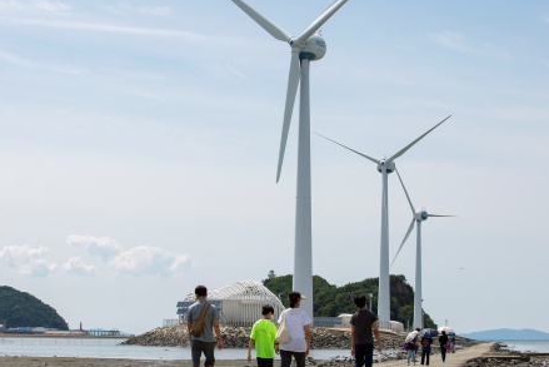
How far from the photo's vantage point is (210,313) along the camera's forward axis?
1779 centimetres

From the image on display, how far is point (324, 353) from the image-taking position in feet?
260

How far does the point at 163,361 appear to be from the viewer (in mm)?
53140

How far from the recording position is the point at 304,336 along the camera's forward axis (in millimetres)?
17767

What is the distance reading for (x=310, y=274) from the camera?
68.2 meters

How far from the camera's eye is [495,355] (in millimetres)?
62312

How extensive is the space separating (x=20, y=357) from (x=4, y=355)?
8248 millimetres

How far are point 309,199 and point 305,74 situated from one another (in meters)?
8.46

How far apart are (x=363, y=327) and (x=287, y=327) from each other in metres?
2.05

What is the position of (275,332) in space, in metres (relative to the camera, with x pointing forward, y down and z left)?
(17.91, 2.51, -0.02)

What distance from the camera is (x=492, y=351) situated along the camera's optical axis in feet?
246

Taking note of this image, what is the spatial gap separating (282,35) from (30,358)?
88.6ft

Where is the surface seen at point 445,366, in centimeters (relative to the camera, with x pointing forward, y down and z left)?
(3528, 604, -566)

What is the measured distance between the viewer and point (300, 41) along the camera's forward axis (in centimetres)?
6766

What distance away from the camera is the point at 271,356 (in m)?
17.6

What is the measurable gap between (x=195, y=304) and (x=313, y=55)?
2272 inches

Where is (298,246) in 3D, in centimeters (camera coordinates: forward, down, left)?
(6766, 398, -151)
